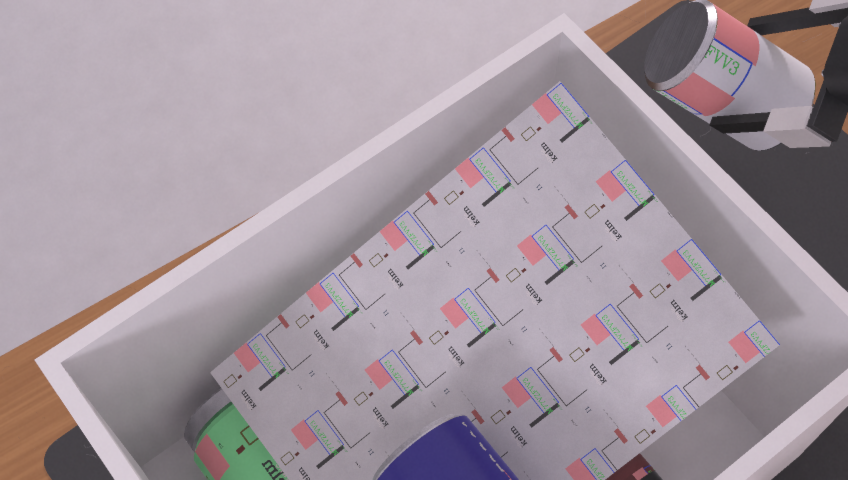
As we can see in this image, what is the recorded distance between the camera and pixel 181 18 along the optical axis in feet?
6.86

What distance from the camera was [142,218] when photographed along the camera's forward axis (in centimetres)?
191.9

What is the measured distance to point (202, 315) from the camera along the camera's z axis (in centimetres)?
76.9

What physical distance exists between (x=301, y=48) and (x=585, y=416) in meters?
1.42

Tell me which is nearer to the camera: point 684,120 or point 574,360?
point 574,360

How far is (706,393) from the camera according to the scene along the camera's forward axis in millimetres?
737

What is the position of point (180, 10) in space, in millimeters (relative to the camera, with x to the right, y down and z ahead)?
(-421, -396, 2098)

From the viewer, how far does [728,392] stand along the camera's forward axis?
908 millimetres

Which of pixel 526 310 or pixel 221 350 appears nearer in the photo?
pixel 526 310

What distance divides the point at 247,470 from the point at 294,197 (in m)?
0.19

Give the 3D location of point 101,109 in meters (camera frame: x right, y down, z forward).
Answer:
(-0.533, -0.216, 2.009)

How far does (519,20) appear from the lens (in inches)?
82.18

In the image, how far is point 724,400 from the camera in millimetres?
913

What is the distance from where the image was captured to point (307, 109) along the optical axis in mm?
2008

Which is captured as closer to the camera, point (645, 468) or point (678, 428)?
point (645, 468)

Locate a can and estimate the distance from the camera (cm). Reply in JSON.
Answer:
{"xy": [724, 69], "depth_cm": 86.2}

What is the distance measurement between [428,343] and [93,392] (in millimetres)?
210

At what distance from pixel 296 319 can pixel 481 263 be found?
0.13 metres
